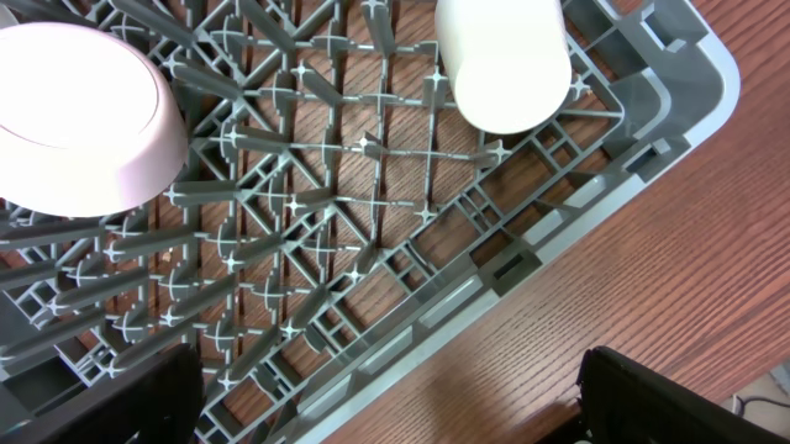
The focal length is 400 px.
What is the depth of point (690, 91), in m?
0.21
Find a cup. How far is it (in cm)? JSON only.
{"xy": [506, 62], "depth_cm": 19.1}
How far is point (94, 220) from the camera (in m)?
0.31
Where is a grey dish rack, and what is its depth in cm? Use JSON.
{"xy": [407, 296], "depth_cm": 31.1}
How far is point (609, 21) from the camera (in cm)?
23.7
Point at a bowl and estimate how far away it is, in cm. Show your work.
Location: (74, 123)
Endpoints: (93, 28), (93, 216)
Apparent span = 216 − 28 = 188 px
True span ≈ 11.3 cm
Depth = focal length × true span ÷ apparent span = 400 × 11.3 ÷ 188 = 24.0 cm
